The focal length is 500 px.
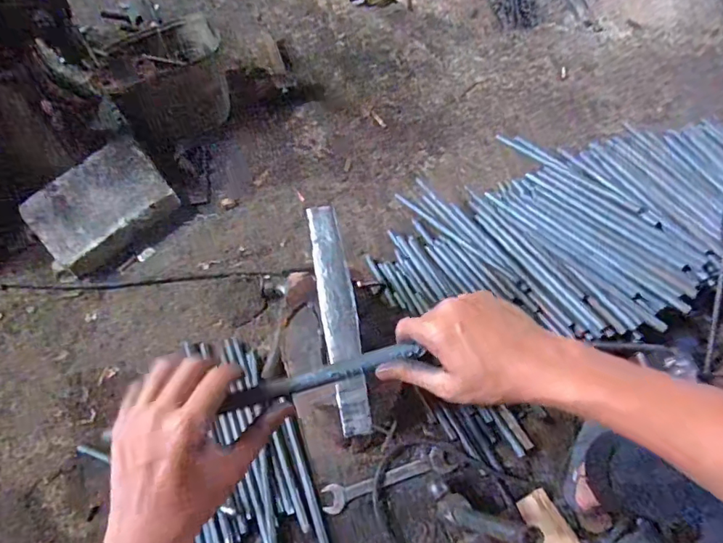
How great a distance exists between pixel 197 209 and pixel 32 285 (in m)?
0.377

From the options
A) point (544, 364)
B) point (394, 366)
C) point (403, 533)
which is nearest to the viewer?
point (544, 364)

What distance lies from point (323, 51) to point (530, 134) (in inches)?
24.63

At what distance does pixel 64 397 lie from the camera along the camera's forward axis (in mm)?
922

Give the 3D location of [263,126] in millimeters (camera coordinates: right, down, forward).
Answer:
(-248, -368, 1266)

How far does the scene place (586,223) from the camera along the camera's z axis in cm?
95.0

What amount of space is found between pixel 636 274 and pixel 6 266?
1.250 metres

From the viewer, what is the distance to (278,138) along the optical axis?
125.7 cm

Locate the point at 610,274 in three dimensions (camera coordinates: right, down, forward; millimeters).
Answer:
(447, 5, 895)

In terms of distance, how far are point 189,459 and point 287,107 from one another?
44.22 inches

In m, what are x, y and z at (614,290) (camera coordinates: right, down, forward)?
(0.450, 0.034, 0.886)

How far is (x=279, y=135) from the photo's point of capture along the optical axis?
1262mm

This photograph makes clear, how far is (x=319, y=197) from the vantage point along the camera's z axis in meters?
1.167

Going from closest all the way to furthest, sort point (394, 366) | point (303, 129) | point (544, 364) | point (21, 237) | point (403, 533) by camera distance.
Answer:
point (544, 364)
point (394, 366)
point (403, 533)
point (21, 237)
point (303, 129)

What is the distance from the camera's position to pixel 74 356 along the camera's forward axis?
3.179 ft

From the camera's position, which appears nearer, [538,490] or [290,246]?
[538,490]

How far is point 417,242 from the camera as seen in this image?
1019 millimetres

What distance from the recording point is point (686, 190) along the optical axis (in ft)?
3.113

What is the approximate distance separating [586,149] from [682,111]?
16.74 inches

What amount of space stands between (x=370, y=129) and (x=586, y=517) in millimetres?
964

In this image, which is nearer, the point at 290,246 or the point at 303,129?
the point at 290,246

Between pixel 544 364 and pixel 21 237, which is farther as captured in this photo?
pixel 21 237

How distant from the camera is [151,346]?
38.34 inches
